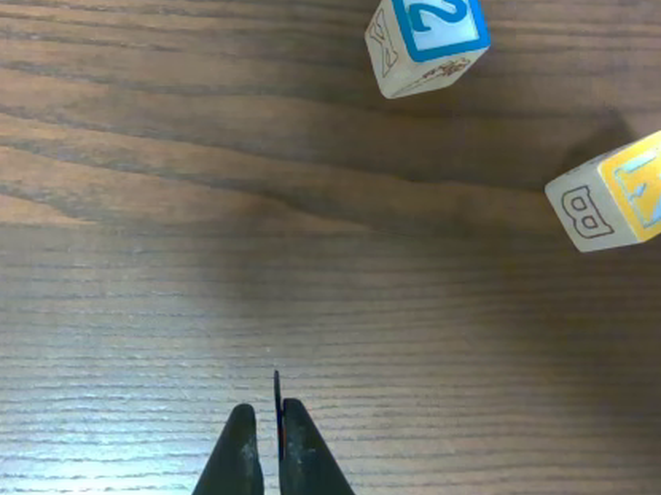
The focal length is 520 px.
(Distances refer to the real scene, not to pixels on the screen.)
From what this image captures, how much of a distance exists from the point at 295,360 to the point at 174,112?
103 millimetres

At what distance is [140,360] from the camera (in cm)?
17.6

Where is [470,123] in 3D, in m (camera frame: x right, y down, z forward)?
(0.054, -0.049, 0.214)

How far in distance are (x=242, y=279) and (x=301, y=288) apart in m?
0.022

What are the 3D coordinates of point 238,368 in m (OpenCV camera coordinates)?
(-0.033, 0.044, 0.183)

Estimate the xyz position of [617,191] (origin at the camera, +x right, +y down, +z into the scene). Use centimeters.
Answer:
(9.4, -1.8, 18.7)

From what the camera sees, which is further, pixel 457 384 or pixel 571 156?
pixel 571 156

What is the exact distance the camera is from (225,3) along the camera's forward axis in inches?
7.86

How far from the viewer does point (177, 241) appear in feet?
0.603

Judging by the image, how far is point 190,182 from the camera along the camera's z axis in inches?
7.39

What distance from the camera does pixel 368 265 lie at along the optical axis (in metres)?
0.198

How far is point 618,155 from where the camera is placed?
0.621ft

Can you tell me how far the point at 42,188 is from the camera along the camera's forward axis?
0.577 ft

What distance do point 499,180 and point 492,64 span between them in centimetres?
4.8

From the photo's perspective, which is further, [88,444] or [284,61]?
[284,61]

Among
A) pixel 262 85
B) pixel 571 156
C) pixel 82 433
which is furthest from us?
pixel 571 156

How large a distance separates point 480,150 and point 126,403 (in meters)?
0.164

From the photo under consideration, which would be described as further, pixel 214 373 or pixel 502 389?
pixel 502 389

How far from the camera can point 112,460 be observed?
169 millimetres

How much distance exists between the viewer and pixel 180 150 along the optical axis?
0.618 feet

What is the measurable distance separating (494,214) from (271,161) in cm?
8.9

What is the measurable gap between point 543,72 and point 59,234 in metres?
0.200

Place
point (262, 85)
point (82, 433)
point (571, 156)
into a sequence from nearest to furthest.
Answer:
point (82, 433) → point (262, 85) → point (571, 156)
